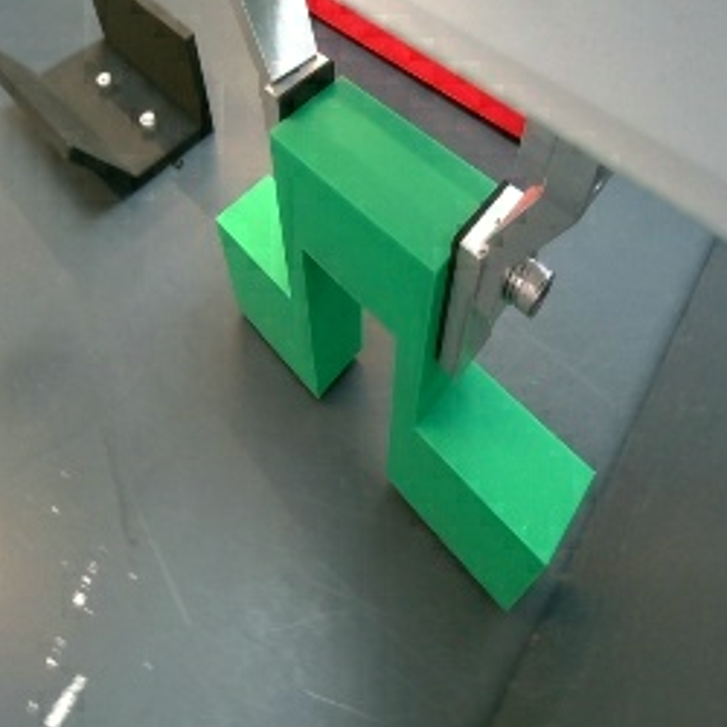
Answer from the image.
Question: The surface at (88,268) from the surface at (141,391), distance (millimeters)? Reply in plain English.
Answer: Straight-line distance, the surface at (88,268) to the surface at (141,391): 73mm.

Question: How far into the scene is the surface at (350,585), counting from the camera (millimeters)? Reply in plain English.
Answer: The surface at (350,585) is at a depth of 178mm.

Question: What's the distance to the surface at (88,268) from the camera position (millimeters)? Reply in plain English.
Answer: Along the camera's viewing axis, the surface at (88,268) is 244mm out.

